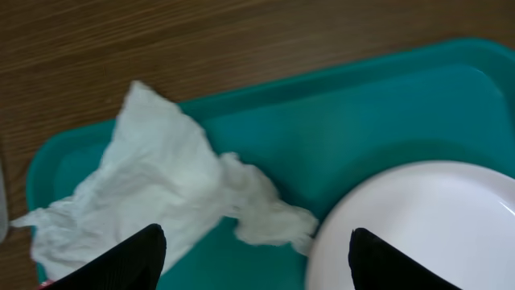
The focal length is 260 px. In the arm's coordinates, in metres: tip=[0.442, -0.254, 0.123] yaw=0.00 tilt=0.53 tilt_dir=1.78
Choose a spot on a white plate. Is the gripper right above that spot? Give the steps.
White plate: at (435, 205)
Going straight down, the gripper lands at: (273, 198)
Gap right in the picture ≈ 0.122 m
Gap up in the picture ≈ -0.004 m
Picture right, in the arm's axes = (cos(yaw), sin(yaw)) = (cos(0.00), sin(0.00)) = (1.000, 0.000)
Picture up, in the arm's axes = (-sin(yaw), cos(yaw)) = (0.000, 1.000)
Move = gap right × picture right + gap up × picture up = 0.122 × (1.000, 0.000) + (-0.004) × (0.000, 1.000) = (0.122, -0.004) m
New position = tip + move = (0.442, -0.254) + (0.122, -0.004) = (0.564, -0.258) m
Length of the move = √(0.122² + (-0.004)²) = 0.122 m
Lined up (within 0.02 m)? 0.122 ≥ 0.02, so no
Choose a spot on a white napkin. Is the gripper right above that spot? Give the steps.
White napkin: at (162, 182)
Going straight down, the gripper lands at: (273, 198)
Gap right in the picture ≈ -0.090 m
Gap up in the picture ≈ 0.010 m
Picture right, in the arm's axes = (cos(yaw), sin(yaw)) = (cos(0.00), sin(0.00)) = (1.000, 0.000)
Picture up, in the arm's axes = (-sin(yaw), cos(yaw)) = (0.000, 1.000)
Move = gap right × picture right + gap up × picture up = -0.090 × (1.000, 0.000) + 0.010 × (0.000, 1.000) = (-0.090, 0.010) m
New position = tip + move = (0.442, -0.254) + (-0.090, 0.010) = (0.352, -0.244) m
Length of the move = √((-0.090)² + 0.010²) = 0.091 m
Lined up (within 0.02 m)? 0.091 ≥ 0.02, so no
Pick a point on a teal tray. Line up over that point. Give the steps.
Teal tray: at (336, 123)
Going straight down, the gripper lands at: (273, 198)
Gap right in the picture ≈ 0.050 m
Gap up in the picture ≈ 0.060 m
Picture right, in the arm's axes = (cos(yaw), sin(yaw)) = (cos(0.00), sin(0.00)) = (1.000, 0.000)
Picture up, in the arm's axes = (-sin(yaw), cos(yaw)) = (0.000, 1.000)
Move = gap right × picture right + gap up × picture up = 0.050 × (1.000, 0.000) + 0.060 × (0.000, 1.000) = (0.050, 0.060) m
New position = tip + move = (0.442, -0.254) + (0.050, 0.060) = (0.492, -0.194) m
Length of the move = √(0.050² + 0.060²) = 0.078 m
Lined up before moving (within 0.02 m)? 0.078 ≥ 0.02, so no
